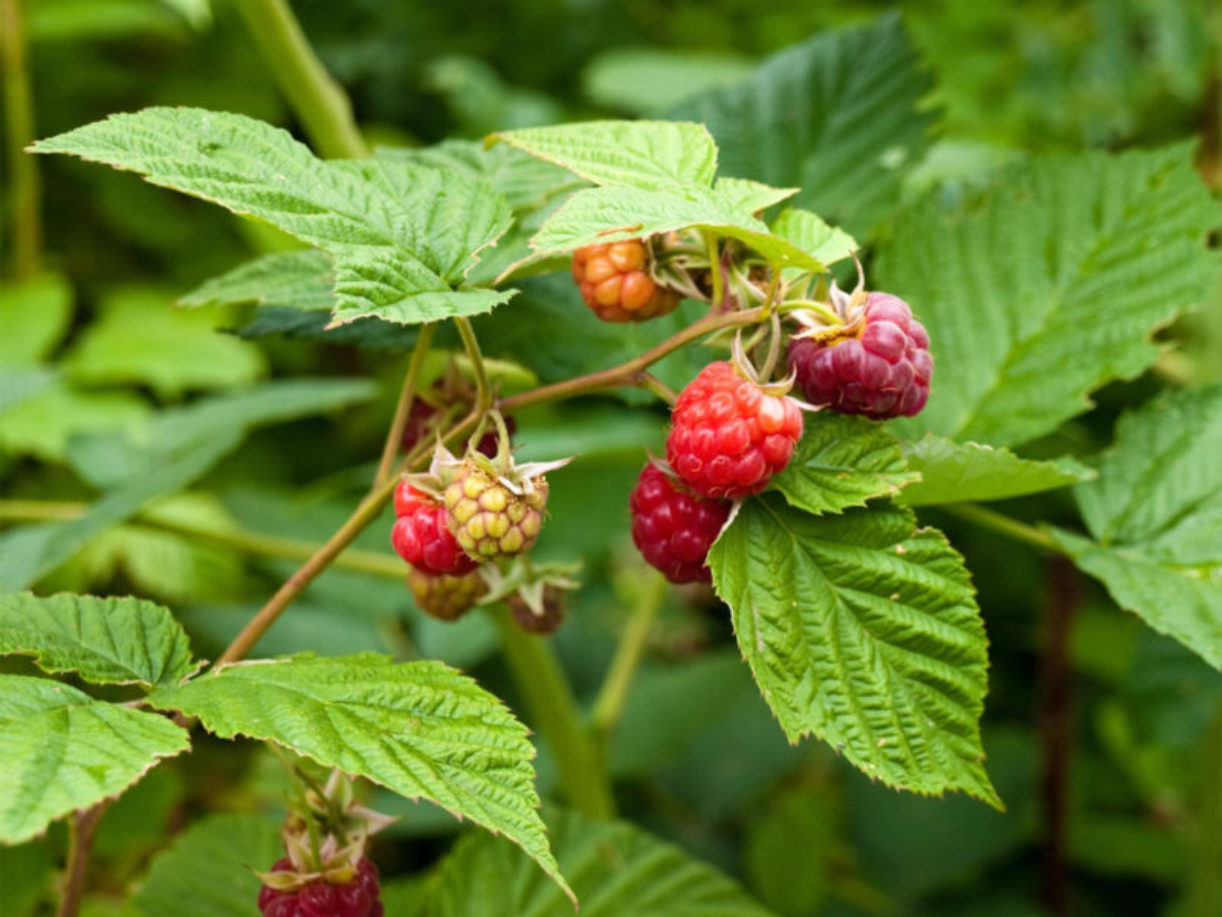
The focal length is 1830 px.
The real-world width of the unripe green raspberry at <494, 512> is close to 1.2 cm.
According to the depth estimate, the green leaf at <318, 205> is 22.6 cm from the camera.
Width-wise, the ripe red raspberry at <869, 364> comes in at 1.6 cm.
